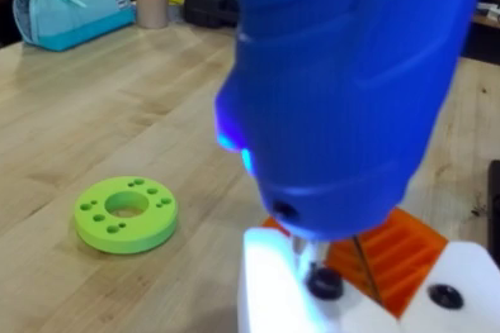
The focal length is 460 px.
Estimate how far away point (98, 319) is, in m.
0.33
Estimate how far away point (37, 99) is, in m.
0.59
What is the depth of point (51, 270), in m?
0.37
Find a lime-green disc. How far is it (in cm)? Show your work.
Position in the image: (127, 205)
Edge pixels: (74, 215), (177, 215)
Size in the image = 177 - 74 = 103 px
Real size ≈ 8.7 cm
Distance from the camera = focal length * real size / size in the image = 460 * 8.7 / 103 = 38.9 cm
